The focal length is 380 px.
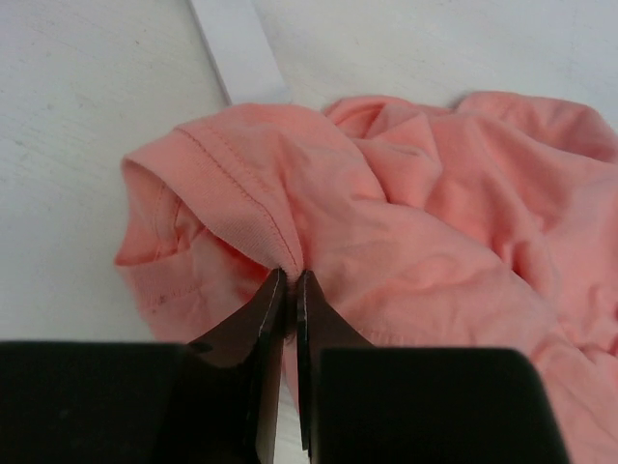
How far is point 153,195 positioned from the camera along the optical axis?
0.537ft

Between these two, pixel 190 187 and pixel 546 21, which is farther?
pixel 546 21

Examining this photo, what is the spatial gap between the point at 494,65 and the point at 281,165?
7.40 inches

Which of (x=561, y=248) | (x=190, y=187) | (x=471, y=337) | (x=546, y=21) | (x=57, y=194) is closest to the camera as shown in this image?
(x=190, y=187)

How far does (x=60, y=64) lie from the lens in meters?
0.19

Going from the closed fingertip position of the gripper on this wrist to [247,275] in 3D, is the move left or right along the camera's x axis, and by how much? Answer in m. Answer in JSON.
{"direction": "left", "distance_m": 0.020}

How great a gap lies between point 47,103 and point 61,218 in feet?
0.19

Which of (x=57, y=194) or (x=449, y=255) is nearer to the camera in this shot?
(x=449, y=255)

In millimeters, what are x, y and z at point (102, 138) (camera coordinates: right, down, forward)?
(-105, -51, 191)

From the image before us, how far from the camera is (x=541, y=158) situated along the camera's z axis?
18.0cm

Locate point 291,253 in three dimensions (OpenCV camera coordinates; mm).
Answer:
(-7, 6, 141)

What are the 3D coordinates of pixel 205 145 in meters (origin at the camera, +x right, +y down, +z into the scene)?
(-0.039, -0.035, 0.142)

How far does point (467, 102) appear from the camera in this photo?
226 millimetres

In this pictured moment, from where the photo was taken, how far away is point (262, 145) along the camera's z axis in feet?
0.48

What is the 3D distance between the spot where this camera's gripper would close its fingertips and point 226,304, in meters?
0.04

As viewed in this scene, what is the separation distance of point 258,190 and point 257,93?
0.07 m

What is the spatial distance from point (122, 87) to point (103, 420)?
0.21 m

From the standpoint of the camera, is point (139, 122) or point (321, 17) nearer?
point (139, 122)

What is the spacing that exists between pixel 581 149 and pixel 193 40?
0.22 m

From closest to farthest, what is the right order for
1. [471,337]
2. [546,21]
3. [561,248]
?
[471,337]
[561,248]
[546,21]

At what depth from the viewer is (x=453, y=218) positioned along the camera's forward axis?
0.606ft

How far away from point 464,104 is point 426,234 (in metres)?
0.11

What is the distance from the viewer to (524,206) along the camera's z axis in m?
0.18

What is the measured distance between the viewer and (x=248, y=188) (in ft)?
0.46

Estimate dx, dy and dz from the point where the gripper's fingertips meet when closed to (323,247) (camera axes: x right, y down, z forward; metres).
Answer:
(0.012, -0.013, -0.001)

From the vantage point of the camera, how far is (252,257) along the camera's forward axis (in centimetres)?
14.5

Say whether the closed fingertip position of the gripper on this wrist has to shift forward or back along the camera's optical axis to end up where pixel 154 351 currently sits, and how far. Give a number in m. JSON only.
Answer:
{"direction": "back", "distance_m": 0.115}
